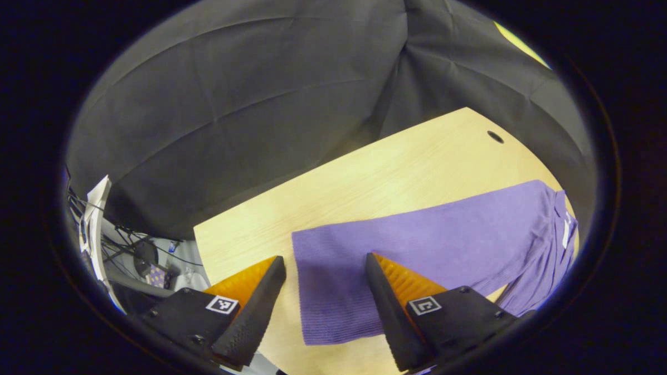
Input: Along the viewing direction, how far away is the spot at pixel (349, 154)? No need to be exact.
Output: Maybe 28 centimetres.
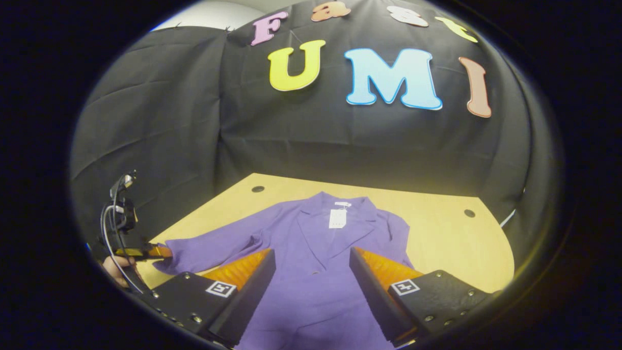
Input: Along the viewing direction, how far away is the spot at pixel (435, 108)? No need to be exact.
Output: Maybe 41 centimetres.
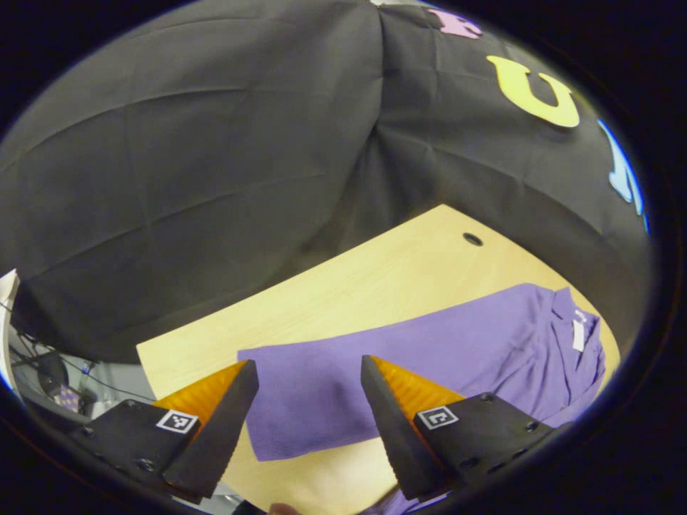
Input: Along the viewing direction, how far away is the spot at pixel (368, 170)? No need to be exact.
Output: Maybe 98 centimetres.
